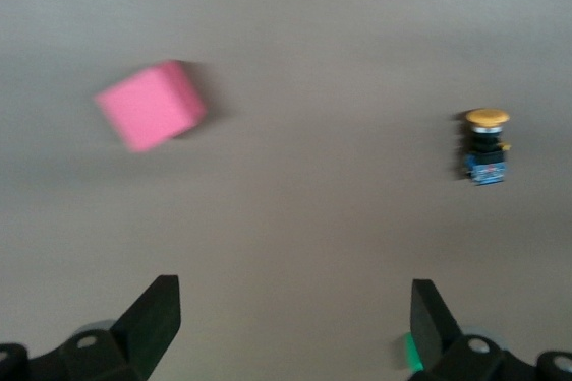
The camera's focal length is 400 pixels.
To bring the fingertips to the pink cube seen at x=153, y=106, the gripper must move 14 centimetres to the left, 9 centimetres up and 19 centimetres forward.
